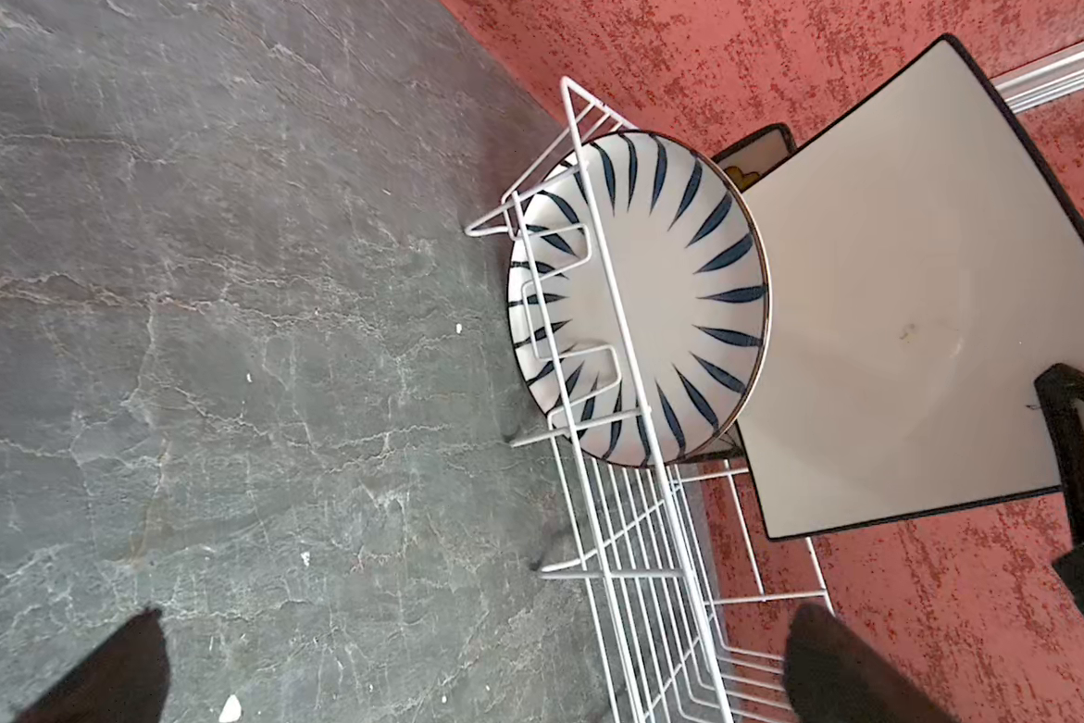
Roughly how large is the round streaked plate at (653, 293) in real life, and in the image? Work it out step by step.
Real span: about 20.1 cm
Opposite edges: (594, 137), (679, 459)
Apparent span = sqrt((679 - 594)^2 + (459 - 137)^2) = 333 px
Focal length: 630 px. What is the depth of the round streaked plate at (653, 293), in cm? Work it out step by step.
Distance from the camera = focal length * real span / apparent span = 630 * 20.1 / 333 = 38.0 cm
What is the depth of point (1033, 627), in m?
0.586
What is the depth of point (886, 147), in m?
0.383
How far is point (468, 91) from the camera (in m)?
0.539
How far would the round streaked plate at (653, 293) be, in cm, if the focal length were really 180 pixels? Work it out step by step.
Distance from the camera = focal length * real span / apparent span = 180 * 20.1 / 333 = 10.9 cm
